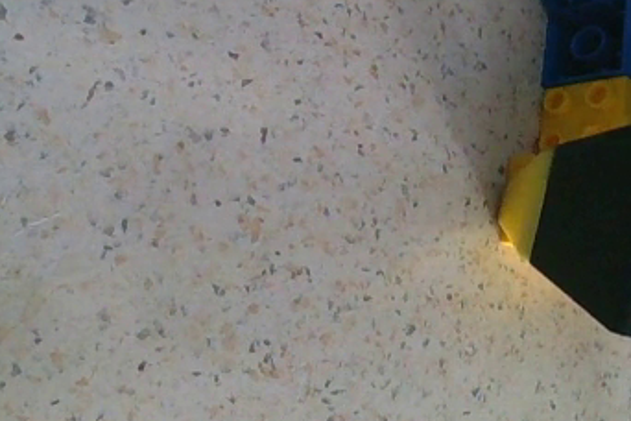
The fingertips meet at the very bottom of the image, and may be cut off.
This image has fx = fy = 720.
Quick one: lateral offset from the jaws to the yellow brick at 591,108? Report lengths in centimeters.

right by 11.0 centimeters

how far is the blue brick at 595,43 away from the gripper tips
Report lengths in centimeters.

approximately 21.9 centimeters

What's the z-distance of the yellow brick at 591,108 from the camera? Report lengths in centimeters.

approximately 25.1 centimeters

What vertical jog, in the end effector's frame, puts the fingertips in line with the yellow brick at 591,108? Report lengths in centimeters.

down by 3.0 centimeters

